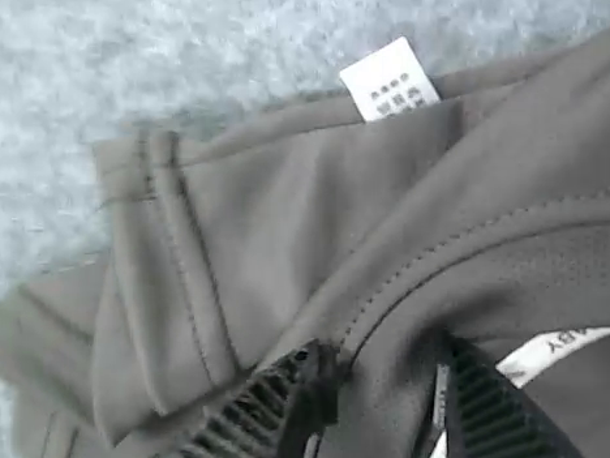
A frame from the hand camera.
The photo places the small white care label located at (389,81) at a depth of 131 mm.
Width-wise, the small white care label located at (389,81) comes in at 16 mm.
